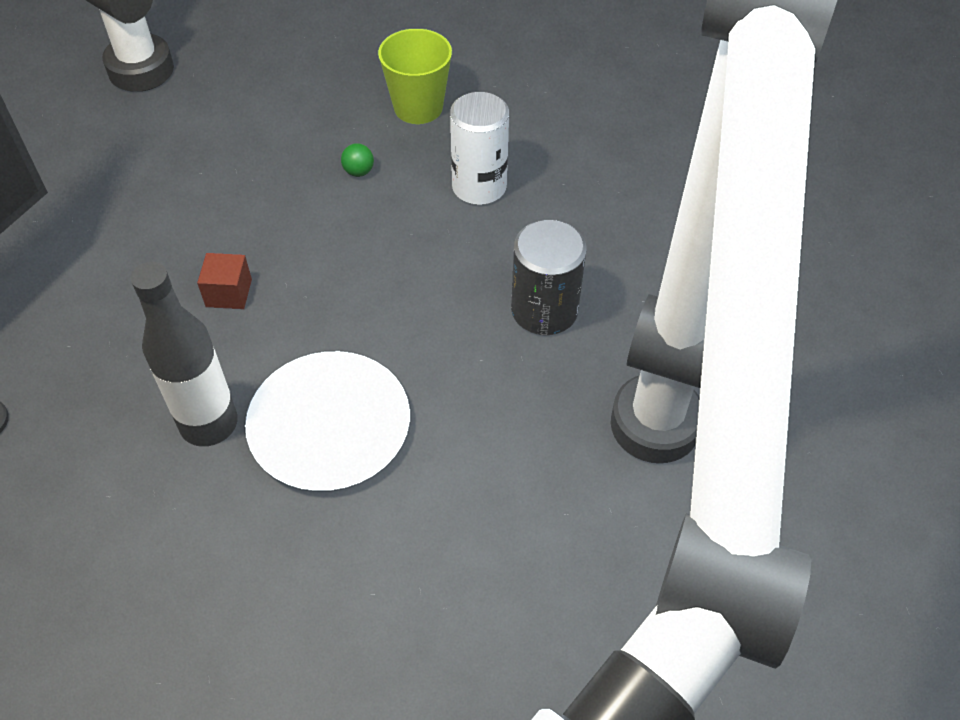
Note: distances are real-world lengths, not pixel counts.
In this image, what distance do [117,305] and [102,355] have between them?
68mm

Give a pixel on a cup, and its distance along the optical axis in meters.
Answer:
(416, 57), 1.292 meters

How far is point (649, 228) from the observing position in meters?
1.193

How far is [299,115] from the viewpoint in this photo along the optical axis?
1.304 meters

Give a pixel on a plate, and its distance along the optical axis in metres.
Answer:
(327, 420), 1.033 metres

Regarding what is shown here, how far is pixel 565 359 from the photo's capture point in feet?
3.553

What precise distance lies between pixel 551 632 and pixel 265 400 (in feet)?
1.216

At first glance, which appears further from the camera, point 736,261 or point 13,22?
point 13,22

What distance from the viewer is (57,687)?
2.884ft

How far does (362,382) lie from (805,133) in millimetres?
565

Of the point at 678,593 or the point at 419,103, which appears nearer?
the point at 678,593

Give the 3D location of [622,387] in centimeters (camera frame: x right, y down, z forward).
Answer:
(14.4, 2.8, 102.3)

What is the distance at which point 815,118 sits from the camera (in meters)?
1.304

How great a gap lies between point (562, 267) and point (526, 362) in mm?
121

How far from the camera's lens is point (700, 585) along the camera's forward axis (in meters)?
0.574

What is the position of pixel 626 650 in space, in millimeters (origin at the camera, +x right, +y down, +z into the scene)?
(84, 167, 583)

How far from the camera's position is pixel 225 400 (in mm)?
991

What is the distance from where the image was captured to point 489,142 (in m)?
1.130

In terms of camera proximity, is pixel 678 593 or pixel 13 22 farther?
pixel 13 22
